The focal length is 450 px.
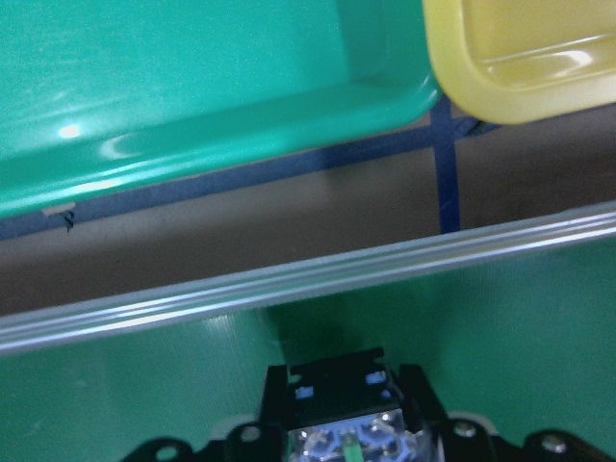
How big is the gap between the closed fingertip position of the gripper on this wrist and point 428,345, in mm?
35

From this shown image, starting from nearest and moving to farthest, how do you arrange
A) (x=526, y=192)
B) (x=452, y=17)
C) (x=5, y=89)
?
(x=452, y=17)
(x=5, y=89)
(x=526, y=192)

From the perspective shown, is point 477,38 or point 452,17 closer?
point 452,17

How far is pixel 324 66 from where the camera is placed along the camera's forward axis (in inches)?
7.64

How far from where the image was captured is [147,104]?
0.194m

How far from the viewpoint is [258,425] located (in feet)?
0.375

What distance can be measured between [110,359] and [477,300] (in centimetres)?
13.6

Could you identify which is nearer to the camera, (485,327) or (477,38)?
(485,327)

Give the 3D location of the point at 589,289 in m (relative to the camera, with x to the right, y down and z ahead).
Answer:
(0.104, 0.022, 0.166)

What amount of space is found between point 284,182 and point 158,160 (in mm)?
58

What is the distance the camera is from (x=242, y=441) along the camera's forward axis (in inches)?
4.29

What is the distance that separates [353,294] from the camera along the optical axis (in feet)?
0.528

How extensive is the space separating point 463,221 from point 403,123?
6.9 cm

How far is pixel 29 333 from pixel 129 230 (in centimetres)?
6.7

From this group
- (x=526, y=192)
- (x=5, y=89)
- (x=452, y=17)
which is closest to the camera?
(x=452, y=17)

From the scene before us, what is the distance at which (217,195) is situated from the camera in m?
0.211

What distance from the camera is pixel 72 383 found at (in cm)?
16.6

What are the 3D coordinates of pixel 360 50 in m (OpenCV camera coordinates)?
(0.022, -0.078, 0.193)

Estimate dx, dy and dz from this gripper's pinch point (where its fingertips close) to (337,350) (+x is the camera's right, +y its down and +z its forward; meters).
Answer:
(-0.002, -0.013, 0.006)

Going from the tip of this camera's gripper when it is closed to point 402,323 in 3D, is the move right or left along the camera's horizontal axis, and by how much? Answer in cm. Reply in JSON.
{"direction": "right", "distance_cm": 2.1}

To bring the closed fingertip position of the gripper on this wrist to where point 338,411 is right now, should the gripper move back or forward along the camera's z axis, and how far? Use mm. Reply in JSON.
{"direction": "back", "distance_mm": 28}

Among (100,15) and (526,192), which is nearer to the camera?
(100,15)

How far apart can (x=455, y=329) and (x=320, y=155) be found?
9.7 cm

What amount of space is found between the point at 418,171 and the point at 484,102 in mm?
48

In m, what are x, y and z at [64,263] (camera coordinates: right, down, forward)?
(-0.119, 0.015, 0.215)

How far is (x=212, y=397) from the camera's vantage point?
0.527 ft

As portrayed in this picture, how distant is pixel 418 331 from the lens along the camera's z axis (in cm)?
16.0
